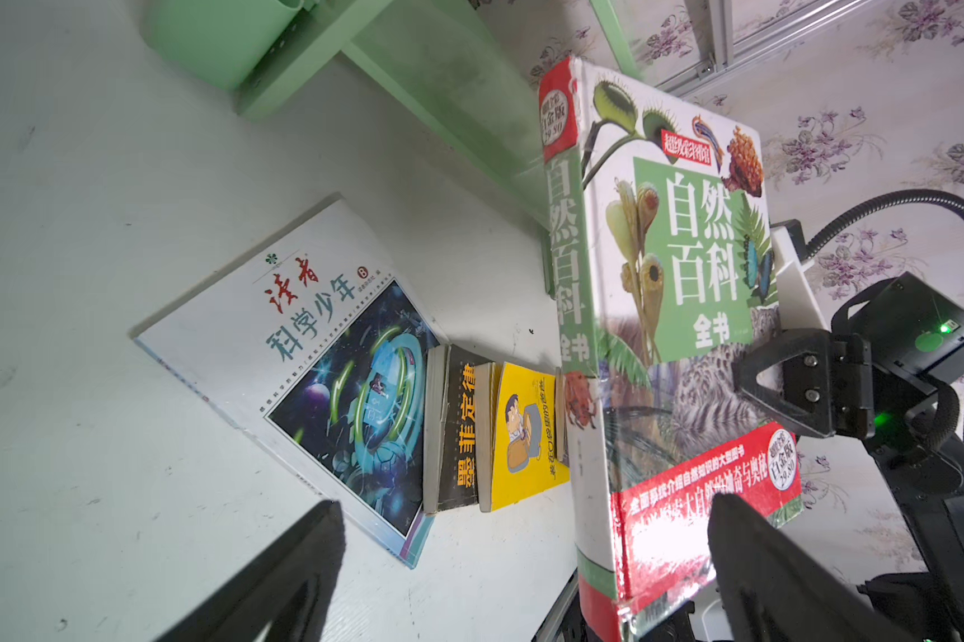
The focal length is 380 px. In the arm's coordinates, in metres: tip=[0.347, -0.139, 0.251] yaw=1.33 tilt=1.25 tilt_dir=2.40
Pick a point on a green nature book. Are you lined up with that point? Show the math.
Green nature book: at (662, 246)
Spot straight below the gripper: (172, 532)
Gap right in the image ≈ 0.086 m
Gap up in the image ≈ 0.121 m
Image right, in the arm's axes = (cos(yaw), sin(yaw)) = (cos(1.33), sin(1.33)) = (0.238, 0.971)
Image up, in the arm's axes = (-sin(yaw), cos(yaw)) = (-0.971, 0.238)
Move = gap right · image right + gap up · image up = 0.086 · (0.238, 0.971) + 0.121 · (-0.971, 0.238) = (-0.097, 0.112) m
Target = tip + move = (0.347, -0.139) + (-0.097, 0.112) = (0.250, -0.027) m
Distance to move = √((-0.097)² + 0.112²) = 0.148 m
Lined up (within 0.02 m)? 0.148 ≥ 0.02, so no
